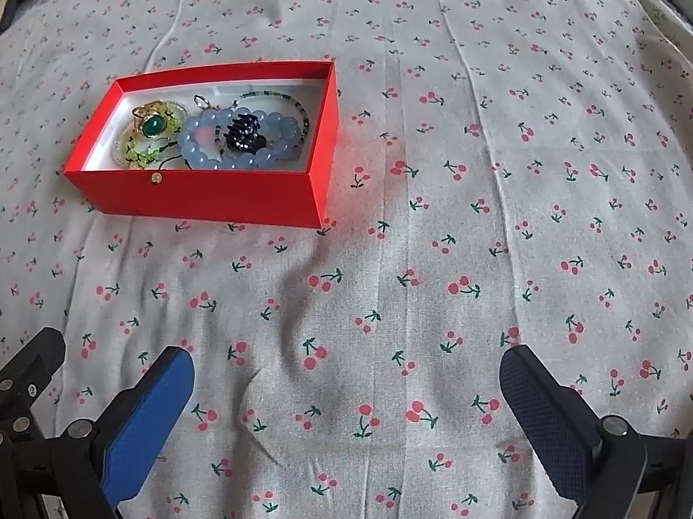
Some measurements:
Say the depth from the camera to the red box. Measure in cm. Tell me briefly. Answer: 19.9 cm from the camera.
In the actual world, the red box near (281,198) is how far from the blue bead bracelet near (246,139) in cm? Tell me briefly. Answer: Estimated: 4.4 cm.
